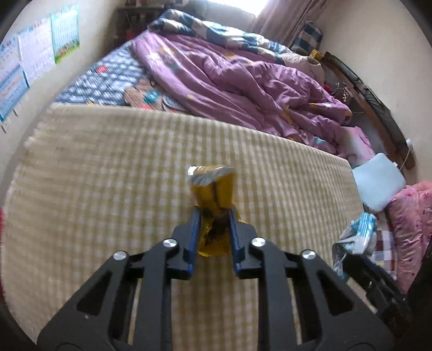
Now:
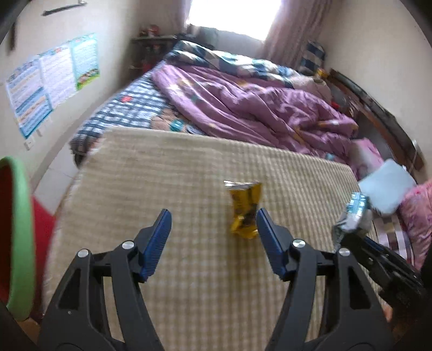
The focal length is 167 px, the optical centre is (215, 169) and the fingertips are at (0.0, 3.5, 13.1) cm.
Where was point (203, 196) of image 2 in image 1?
[156, 198]
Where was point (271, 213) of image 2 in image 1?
[246, 219]
